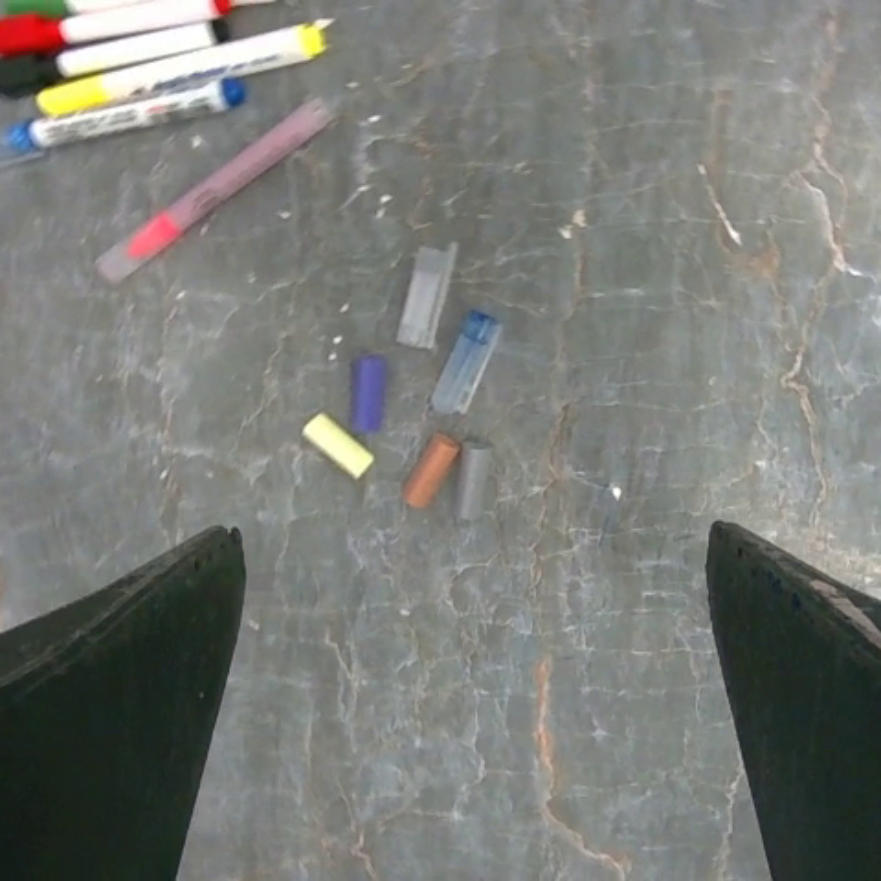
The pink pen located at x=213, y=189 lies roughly 23.5 centimetres from the fingertips.
